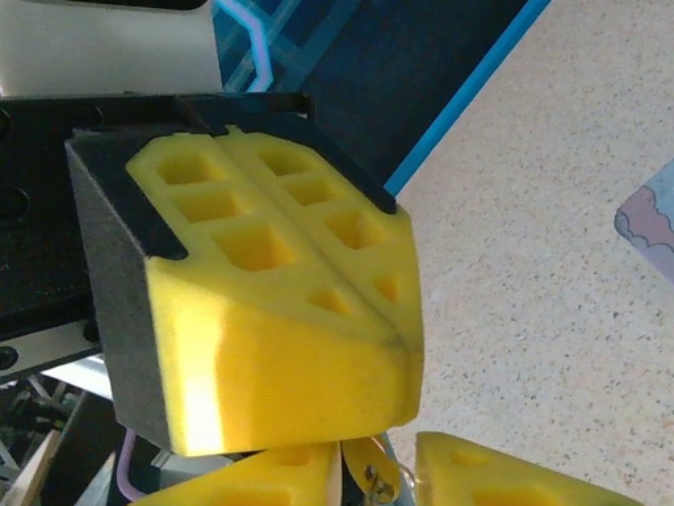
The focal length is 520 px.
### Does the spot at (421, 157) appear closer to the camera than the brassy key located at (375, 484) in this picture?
nope

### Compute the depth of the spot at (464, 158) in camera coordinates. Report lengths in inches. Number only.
22.7

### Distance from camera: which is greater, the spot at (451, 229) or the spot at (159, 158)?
spot at (451, 229)

